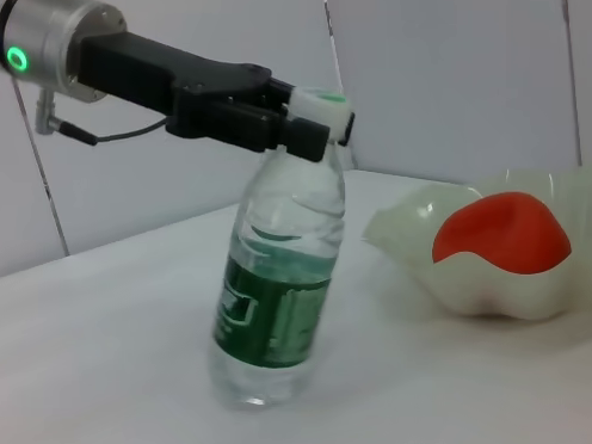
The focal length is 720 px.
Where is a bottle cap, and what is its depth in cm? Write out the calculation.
Pixel: (322, 106)
Edge pixels: (288, 103), (348, 120)
Apparent size = sqrt((348 - 288)^2 + (120 - 103)^2) = 62 px
Physical size: about 3.2 cm
Distance = focal length * physical size / apparent size = 720 * 3.2 / 62 = 37.2 cm
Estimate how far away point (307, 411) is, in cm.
40.1
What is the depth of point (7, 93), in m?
0.808
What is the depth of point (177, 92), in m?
0.352
